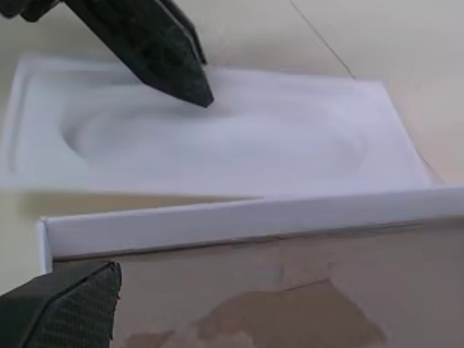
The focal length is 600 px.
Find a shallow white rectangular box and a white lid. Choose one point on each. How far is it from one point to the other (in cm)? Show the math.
Shallow white rectangular box: at (407, 234), depth ≈ 24.2 cm
White lid: at (87, 129), depth ≈ 25.5 cm
Gap across the image ≈ 14.2 cm
Depth gap = 25.5 - 24.2 = 1.3 cm
Distance = sqrt(gap across the image^2 + depth gap^2) = sqrt(14.2^2 + 1.3^2) = 14.3 cm
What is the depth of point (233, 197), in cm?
24.2
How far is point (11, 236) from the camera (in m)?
0.212
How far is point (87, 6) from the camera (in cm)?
24.7
